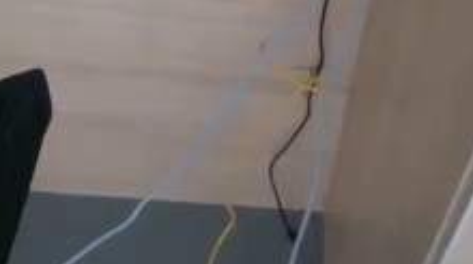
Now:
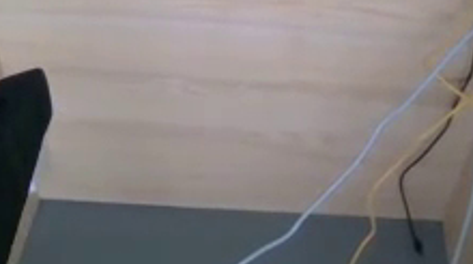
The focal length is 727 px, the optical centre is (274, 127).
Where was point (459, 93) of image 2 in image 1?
[310, 80]
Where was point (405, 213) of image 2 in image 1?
[275, 202]
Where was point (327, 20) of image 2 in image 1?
[170, 5]
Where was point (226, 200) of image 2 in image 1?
[104, 187]
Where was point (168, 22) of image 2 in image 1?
[12, 4]
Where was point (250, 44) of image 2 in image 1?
[98, 28]
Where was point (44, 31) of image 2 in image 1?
out of view
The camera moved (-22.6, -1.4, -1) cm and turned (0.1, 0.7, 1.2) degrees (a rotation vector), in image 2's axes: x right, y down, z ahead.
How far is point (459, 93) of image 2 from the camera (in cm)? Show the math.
Same point in image 1: (310, 80)
Lens distortion: small
Without the rotation = (310, 80) rotated by (-0.1, -0.7, -1.2) degrees = (300, 81)
Disparity in x = 300 − 459 = -159 px
Pixels from centre = 300 − 274 = 26 px
Depth = (focal length × move right − pixels from centre × move ahead) ÷ disparity = (727 × (-22.6) − 26 × (-1)) ÷ (-159) = (-16430.2 − (-26)) ÷ (-159) = -16404.2 ÷ (-159) = 103.2 cm
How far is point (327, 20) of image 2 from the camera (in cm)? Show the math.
Same point in image 1: (170, 5)
Lens distortion: small
Without the rotation = (170, 5) rotated by (-0.1, -0.7, -1.2) degrees = (158, 8)
Disparity in x = 158 − 327 = -169 px
Pixels from centre = 158 − 274 = -116 px
Depth = (focal length × move right − pixels from centre × move ahead) ÷ disparity = (727 × (-22.6) − (-116) × (-1)) ÷ (-169) = (-16430.2 − 116) ÷ (-169) = -16546.2 ÷ (-169) = 97.9 cm
